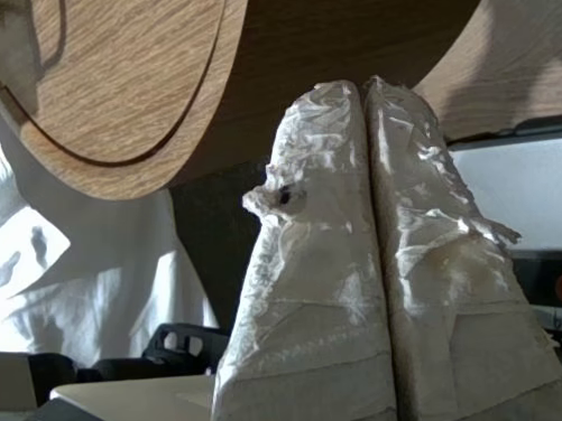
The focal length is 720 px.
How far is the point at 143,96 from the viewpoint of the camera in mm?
345

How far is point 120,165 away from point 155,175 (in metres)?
0.043

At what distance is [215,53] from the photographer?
0.278 metres

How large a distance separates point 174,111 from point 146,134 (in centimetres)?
3.3

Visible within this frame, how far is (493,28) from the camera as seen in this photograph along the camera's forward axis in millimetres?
878

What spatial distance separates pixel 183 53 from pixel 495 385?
0.254 meters

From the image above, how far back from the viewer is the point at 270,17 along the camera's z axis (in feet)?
0.867

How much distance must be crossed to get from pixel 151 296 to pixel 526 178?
1.671 feet

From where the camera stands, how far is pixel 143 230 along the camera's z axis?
2.983ft

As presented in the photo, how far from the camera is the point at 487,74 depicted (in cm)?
90.1

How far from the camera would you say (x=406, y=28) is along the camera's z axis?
0.327 m

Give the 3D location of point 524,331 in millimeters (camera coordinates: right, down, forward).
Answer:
(26, 13, 79)

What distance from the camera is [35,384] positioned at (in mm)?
632

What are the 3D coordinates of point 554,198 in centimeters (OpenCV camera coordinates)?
(22.0, -1.0, 57.9)

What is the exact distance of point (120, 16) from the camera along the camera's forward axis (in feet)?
1.101

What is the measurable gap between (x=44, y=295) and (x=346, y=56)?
2.040 ft

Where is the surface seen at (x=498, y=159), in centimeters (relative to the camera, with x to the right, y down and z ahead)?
(18.4, -4.4, 60.7)
